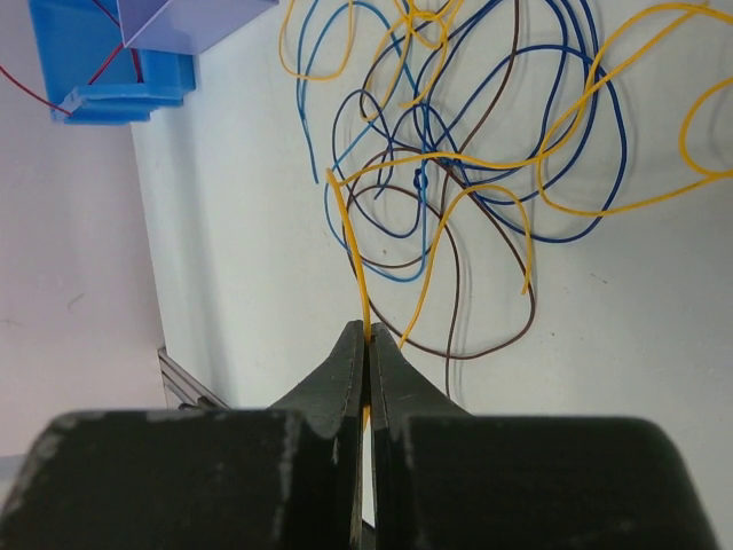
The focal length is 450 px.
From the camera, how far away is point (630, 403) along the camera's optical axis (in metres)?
0.202

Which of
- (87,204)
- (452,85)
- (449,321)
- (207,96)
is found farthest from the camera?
(87,204)

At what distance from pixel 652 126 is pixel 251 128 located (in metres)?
0.336

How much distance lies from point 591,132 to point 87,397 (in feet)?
2.798

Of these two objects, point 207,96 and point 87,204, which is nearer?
point 207,96

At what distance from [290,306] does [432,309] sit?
17.9cm

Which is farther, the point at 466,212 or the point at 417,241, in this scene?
the point at 417,241

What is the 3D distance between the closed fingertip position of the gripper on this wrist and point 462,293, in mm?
127

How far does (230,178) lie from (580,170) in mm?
364

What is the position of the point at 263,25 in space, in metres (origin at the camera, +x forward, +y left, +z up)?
(0.368, 0.089, 0.209)

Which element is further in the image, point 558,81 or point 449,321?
point 449,321

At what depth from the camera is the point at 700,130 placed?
0.164 meters

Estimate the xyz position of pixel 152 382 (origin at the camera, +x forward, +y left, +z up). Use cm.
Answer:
(82.7, 40.7, -19.4)

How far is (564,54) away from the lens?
0.640ft

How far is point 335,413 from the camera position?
7.5cm

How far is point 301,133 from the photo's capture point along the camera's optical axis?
357mm

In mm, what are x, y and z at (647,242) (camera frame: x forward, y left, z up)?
(185, -115, 15)

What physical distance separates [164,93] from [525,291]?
0.420 metres

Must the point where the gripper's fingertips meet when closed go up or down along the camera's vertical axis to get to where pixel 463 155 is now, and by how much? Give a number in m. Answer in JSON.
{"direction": "up", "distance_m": 0.083}

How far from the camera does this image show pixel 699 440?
0.184 meters

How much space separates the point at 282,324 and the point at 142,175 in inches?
17.08

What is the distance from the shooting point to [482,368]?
0.263 meters

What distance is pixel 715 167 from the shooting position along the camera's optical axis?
163 mm

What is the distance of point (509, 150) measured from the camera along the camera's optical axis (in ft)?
0.735

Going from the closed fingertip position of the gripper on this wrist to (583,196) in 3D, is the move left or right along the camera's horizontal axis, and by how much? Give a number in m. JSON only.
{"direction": "right", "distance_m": 0.097}

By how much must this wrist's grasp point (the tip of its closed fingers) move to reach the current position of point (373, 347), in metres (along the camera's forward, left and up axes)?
(-0.035, -0.002, -0.001)

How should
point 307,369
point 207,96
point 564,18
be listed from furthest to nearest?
point 207,96 > point 307,369 > point 564,18
